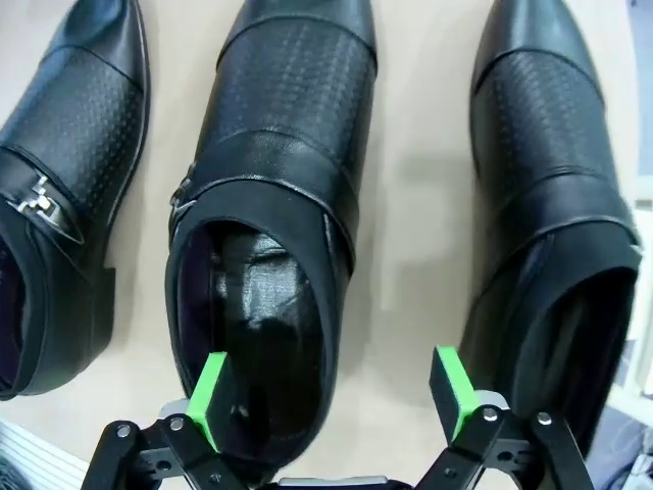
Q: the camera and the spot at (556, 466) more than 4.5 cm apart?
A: Yes.
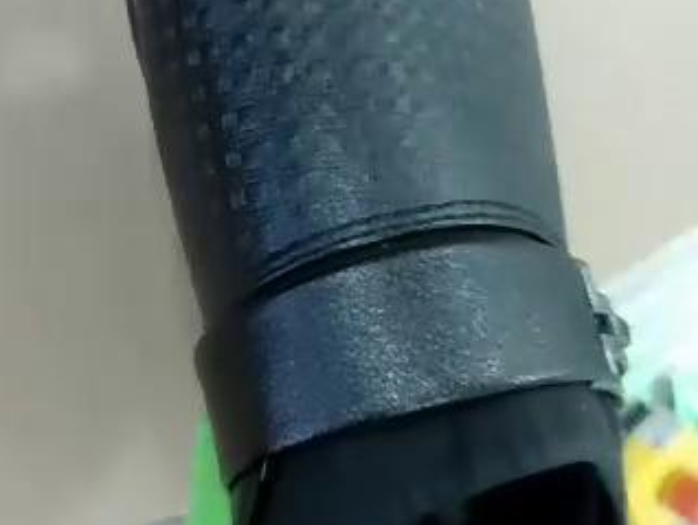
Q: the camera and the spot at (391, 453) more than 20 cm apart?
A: No.
